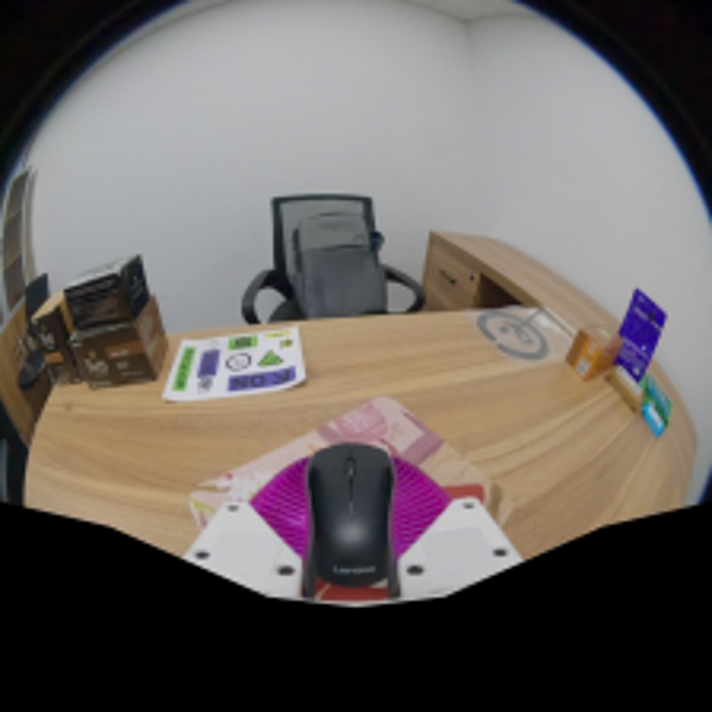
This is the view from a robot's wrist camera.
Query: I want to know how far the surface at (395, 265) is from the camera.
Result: Depth: 1.605 m.
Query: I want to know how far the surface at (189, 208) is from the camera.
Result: Depth: 1.107 m.
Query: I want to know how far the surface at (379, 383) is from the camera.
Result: Depth: 0.355 m.
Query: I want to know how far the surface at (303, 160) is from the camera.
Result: Depth: 1.133 m.
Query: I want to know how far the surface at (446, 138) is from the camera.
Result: Depth: 1.168 m.
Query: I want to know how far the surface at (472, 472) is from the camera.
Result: Depth: 0.249 m.
